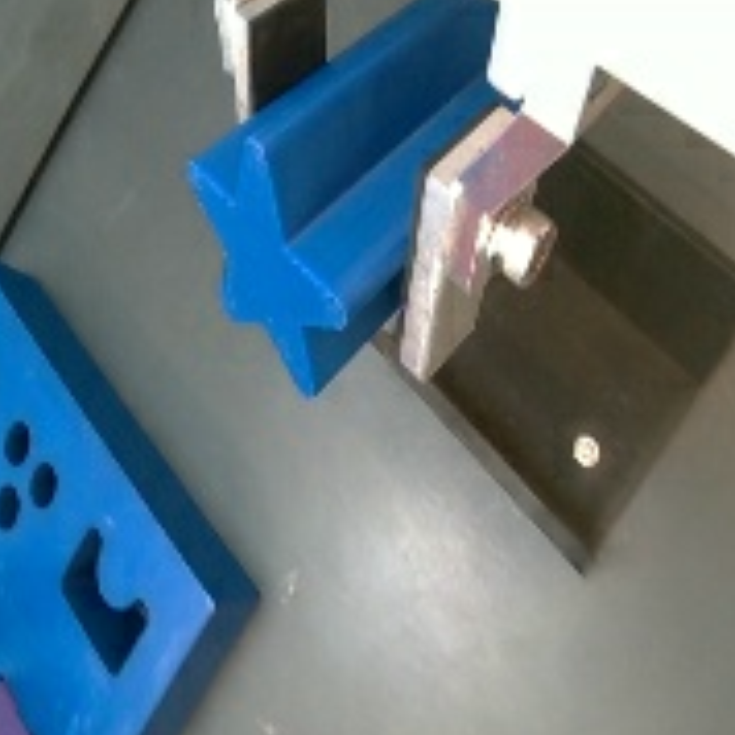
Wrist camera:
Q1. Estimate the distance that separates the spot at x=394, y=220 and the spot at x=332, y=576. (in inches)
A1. 9.0 in.

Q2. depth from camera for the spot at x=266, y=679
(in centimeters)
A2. 32.9 cm.

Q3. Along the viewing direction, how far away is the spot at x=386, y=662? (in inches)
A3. 12.3 in.

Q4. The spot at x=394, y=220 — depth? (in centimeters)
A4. 12.4 cm.

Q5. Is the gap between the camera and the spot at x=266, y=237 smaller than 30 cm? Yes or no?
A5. Yes.

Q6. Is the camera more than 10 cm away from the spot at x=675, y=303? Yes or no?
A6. Yes.

